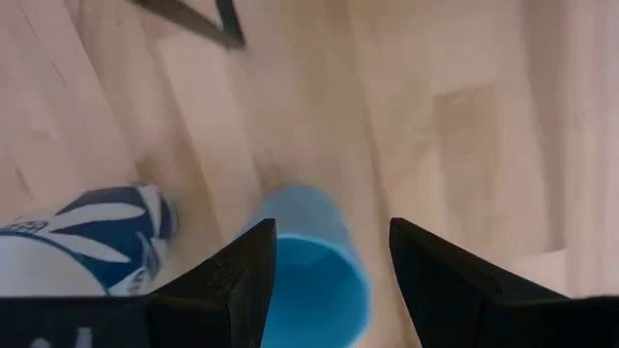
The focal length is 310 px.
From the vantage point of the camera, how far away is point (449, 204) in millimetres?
252

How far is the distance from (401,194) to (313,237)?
124 millimetres

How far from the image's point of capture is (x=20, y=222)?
0.153 meters

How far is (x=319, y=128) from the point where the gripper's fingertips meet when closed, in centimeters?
13.6

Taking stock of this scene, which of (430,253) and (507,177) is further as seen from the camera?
(507,177)

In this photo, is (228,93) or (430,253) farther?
(228,93)

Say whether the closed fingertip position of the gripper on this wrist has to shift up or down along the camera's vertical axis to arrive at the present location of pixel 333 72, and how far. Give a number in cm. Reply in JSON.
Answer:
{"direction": "up", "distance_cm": 9.2}

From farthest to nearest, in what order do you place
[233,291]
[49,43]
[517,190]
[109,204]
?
[517,190] > [49,43] > [109,204] > [233,291]

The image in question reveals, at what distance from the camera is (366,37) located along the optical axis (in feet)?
0.703

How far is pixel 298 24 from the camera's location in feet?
0.696

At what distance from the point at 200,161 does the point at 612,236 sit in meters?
0.343

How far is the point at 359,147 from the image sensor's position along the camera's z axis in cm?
23.8

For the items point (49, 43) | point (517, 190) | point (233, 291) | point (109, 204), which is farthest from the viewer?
point (517, 190)

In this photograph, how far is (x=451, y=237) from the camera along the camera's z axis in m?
0.261

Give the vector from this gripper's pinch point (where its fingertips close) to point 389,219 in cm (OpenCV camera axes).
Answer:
(5.7, 1.8, 14.8)

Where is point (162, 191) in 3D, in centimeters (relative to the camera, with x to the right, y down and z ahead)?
(-11.4, 1.3, 24.6)

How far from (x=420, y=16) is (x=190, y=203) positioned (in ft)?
0.719

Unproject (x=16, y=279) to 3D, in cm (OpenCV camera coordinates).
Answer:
(-14.4, 5.2, 15.4)

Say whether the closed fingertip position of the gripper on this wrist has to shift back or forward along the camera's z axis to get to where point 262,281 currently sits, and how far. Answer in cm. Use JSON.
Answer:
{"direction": "back", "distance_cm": 2.5}

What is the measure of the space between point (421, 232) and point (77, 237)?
0.537 feet

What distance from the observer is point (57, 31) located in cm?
21.3

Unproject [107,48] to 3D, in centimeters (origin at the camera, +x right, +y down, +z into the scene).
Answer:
(-13.9, -8.9, 21.7)

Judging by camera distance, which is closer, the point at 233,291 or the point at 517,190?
the point at 233,291

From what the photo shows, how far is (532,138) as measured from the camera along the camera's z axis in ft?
0.770

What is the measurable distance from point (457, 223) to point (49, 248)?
0.271 metres

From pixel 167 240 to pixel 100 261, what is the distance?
67mm

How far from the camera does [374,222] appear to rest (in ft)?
0.846
